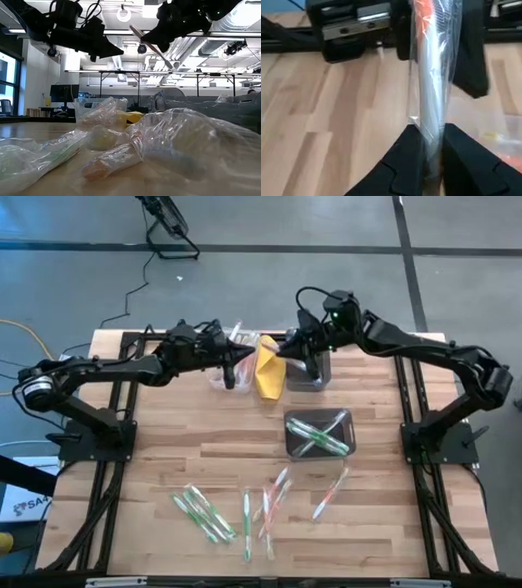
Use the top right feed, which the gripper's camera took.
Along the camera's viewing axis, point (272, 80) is 58.5 centimetres out.
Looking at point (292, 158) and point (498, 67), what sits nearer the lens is point (292, 158).
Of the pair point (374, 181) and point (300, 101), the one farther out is point (300, 101).
